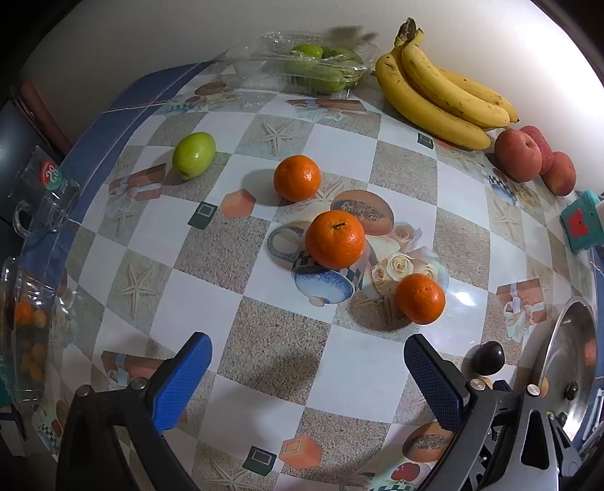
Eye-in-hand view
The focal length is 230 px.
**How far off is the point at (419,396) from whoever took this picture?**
About 13.8 cm.

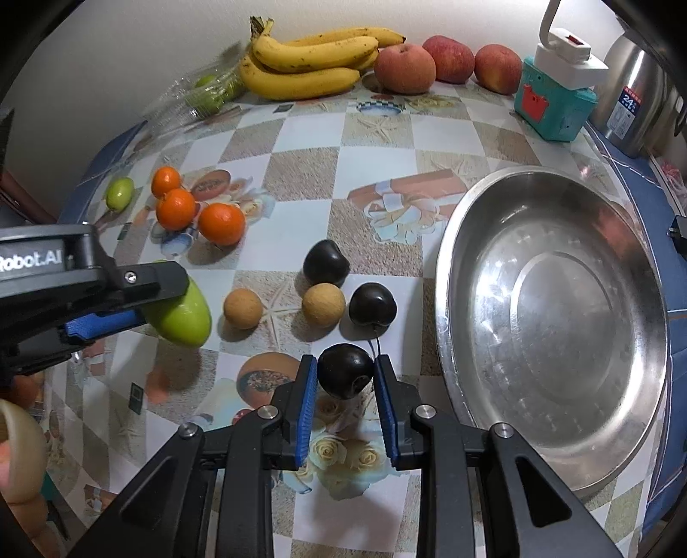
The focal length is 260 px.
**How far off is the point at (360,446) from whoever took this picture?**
About 13.4 cm.

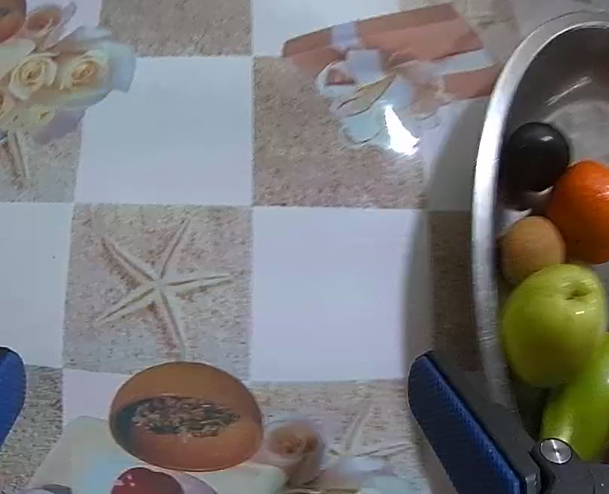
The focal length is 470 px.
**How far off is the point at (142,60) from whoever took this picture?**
About 16.6 cm.

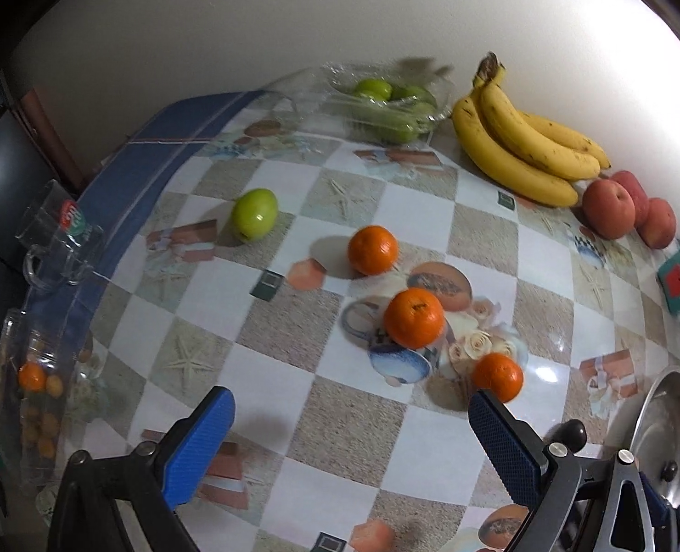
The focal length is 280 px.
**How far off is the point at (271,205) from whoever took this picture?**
About 22.4 cm.

